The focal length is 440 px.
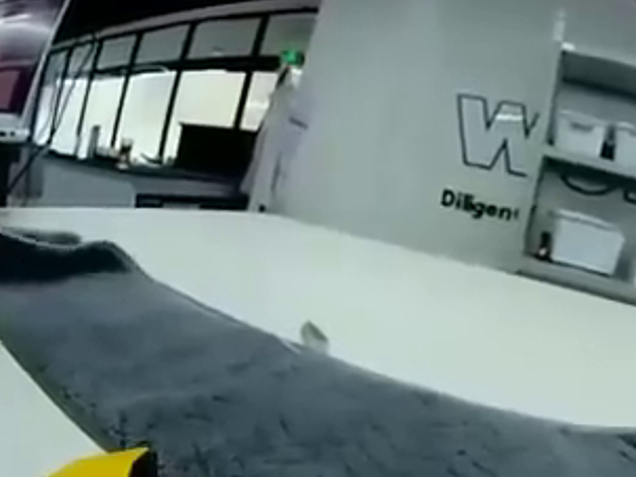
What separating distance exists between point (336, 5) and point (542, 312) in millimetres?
2928

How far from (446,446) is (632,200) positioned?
266.1cm

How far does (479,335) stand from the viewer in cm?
43.3

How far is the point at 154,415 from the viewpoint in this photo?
19.0 centimetres

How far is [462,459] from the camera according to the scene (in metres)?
0.190

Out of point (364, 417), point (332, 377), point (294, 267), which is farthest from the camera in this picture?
point (294, 267)

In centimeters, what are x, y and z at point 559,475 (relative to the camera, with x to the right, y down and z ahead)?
(11.6, 11.9, 17.4)

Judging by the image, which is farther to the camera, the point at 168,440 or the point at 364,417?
the point at 364,417

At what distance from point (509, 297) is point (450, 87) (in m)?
2.360

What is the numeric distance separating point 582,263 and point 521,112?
1049mm

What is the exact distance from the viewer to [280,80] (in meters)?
2.858

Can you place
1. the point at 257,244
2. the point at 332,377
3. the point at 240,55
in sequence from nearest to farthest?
the point at 332,377 < the point at 257,244 < the point at 240,55

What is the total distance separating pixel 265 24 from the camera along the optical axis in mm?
4000

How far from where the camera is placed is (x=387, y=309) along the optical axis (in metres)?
0.477

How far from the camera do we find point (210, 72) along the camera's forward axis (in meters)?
4.296

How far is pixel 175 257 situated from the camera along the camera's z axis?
53.9cm

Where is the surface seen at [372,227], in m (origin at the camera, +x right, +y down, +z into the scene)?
(0.352, -0.068, 2.866)

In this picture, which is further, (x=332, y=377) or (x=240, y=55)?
(x=240, y=55)

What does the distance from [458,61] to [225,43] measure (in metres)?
2.580

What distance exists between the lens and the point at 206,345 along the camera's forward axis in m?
0.284

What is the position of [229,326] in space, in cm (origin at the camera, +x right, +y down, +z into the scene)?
(-6.8, 6.5, 32.8)

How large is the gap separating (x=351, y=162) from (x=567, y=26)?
1.719 meters

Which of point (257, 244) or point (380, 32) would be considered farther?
point (380, 32)
